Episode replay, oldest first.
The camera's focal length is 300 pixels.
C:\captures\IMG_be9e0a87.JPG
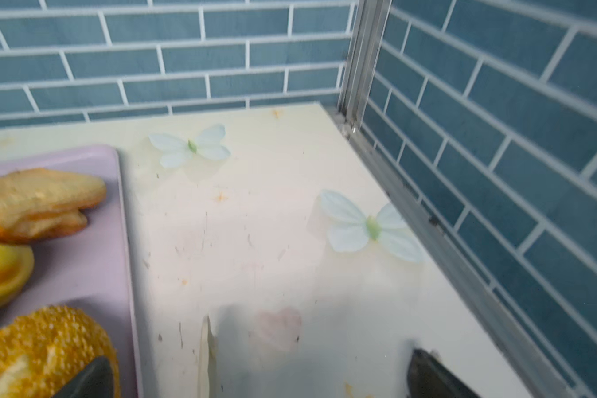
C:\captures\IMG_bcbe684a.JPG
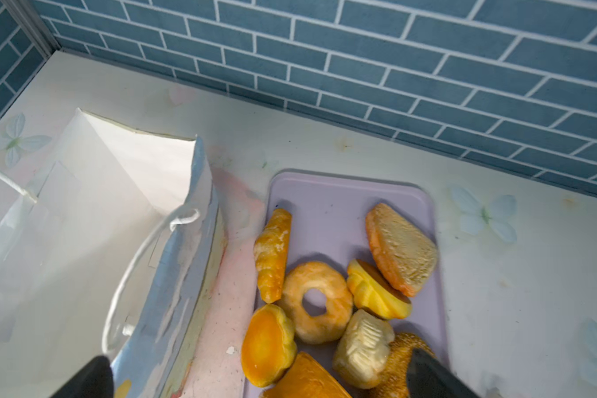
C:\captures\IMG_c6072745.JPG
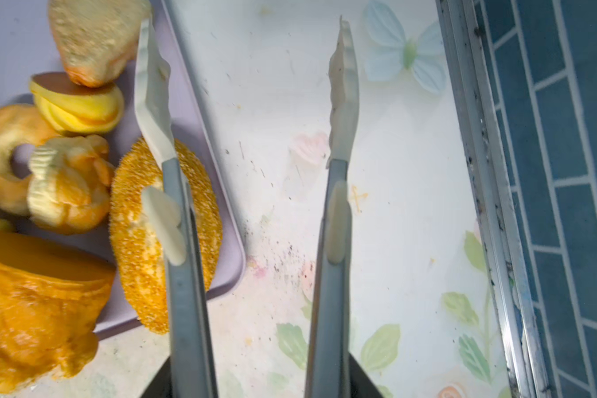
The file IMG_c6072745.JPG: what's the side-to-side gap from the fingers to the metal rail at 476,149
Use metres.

Roughly 0.238 meters right for the metal rail at 476,149.

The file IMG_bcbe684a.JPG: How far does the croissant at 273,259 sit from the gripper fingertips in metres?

Around 0.304 meters to the croissant at 273,259.

